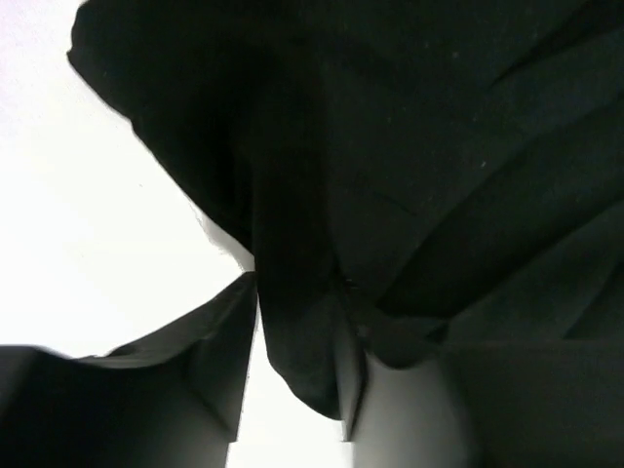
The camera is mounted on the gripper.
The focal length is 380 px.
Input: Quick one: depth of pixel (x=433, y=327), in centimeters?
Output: 16.5
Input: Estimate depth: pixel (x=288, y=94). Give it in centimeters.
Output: 11.7
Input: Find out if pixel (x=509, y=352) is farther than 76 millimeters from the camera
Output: no
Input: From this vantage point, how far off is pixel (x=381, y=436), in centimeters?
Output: 6.3
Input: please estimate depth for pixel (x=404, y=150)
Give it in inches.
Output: 5.1
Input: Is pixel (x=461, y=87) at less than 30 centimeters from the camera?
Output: yes
